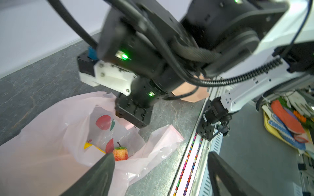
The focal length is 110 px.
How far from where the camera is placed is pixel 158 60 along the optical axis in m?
0.12

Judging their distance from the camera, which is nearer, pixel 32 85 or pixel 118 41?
pixel 118 41

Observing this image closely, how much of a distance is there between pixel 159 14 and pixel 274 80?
1.083 ft

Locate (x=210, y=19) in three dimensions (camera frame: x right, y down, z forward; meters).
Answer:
(0.052, -0.073, 0.111)

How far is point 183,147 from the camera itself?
436 millimetres

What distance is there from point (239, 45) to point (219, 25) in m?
0.03

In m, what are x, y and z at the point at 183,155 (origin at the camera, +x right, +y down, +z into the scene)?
(0.095, 0.218, 0.427)

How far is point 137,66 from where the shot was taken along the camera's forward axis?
11.1 centimetres

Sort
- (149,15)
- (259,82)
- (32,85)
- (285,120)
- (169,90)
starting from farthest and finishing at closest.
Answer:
(285,120) > (32,85) > (259,82) > (169,90) > (149,15)

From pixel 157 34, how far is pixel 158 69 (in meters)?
0.04

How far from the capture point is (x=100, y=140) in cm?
38.2

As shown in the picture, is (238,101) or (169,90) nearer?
(169,90)

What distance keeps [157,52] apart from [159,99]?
3.21 inches

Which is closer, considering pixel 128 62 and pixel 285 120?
pixel 128 62

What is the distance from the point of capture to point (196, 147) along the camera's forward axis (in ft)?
1.48

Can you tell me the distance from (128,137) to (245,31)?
0.41 meters

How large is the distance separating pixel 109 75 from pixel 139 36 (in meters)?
0.11

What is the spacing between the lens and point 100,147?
37.2 centimetres

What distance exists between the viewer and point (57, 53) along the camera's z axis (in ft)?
1.69

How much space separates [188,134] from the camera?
1.534ft

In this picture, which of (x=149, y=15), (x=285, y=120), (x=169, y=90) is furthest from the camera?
(x=285, y=120)

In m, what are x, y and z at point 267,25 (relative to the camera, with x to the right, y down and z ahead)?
(0.107, -0.065, 0.108)

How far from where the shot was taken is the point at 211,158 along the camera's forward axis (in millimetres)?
84
